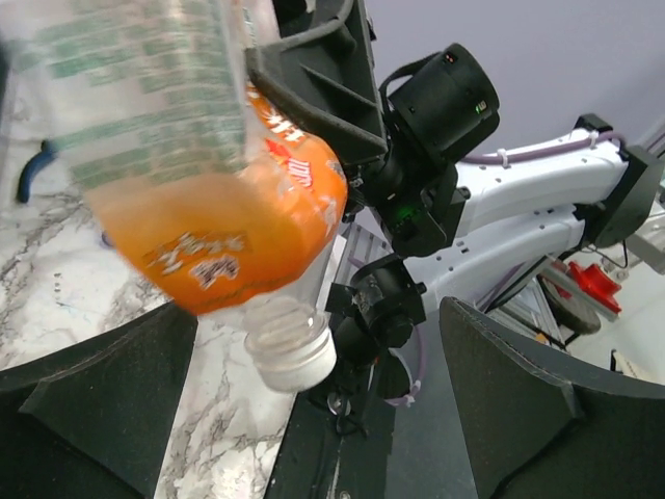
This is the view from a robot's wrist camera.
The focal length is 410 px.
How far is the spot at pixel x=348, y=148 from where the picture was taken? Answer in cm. 18 cm
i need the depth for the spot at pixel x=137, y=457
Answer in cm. 11 cm
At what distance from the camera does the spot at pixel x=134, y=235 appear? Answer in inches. 3 in
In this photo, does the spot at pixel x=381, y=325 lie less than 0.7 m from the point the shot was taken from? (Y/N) Y
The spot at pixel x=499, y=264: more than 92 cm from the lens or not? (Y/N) N
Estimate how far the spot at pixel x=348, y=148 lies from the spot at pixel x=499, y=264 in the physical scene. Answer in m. 0.32 m
